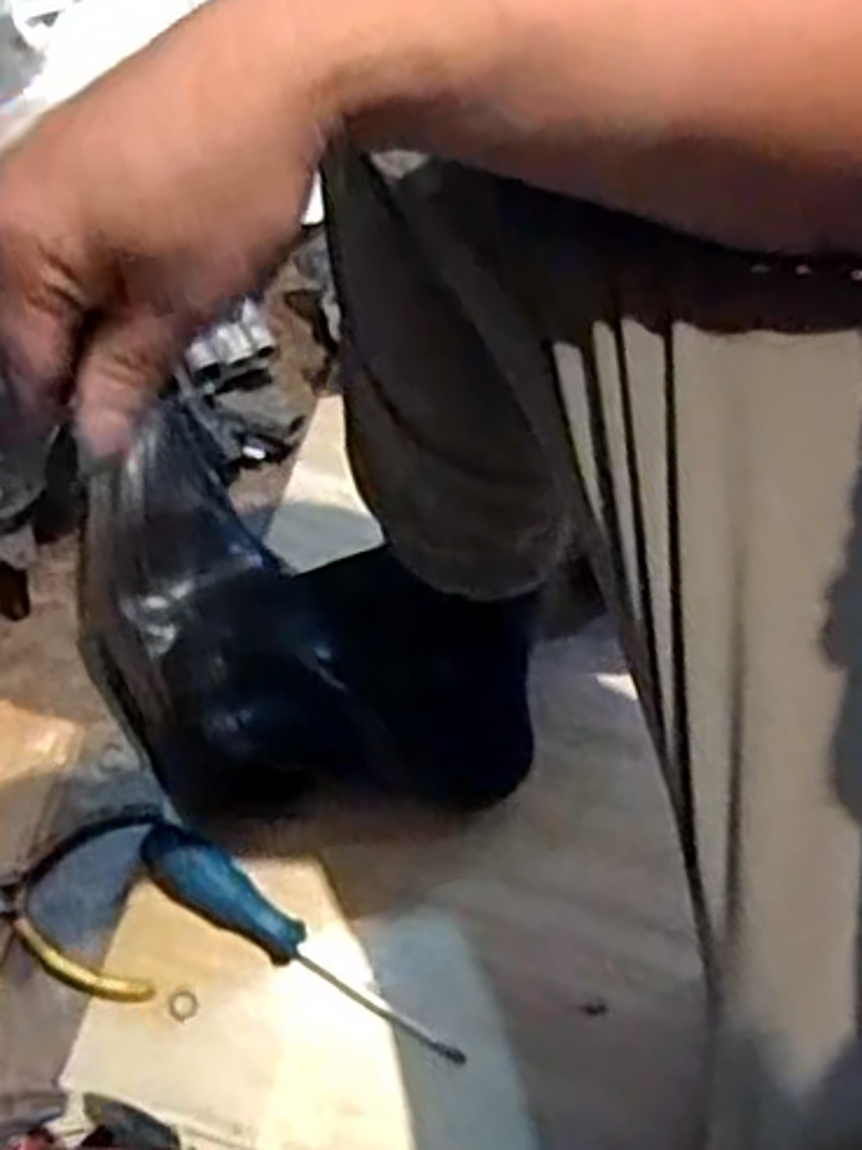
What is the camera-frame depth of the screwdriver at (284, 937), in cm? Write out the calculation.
Edge pixels: (140, 855), (466, 1058)
Physical span across the view ≈ 19.8 cm
Span in pixels = √((466 - 140)² + (1058 - 855)²) = 384 px
Focal length ≈ 1440 px
Distance = focal length · physical span / span in pixels = 1440 · 19.8 / 384 = 74.2 cm
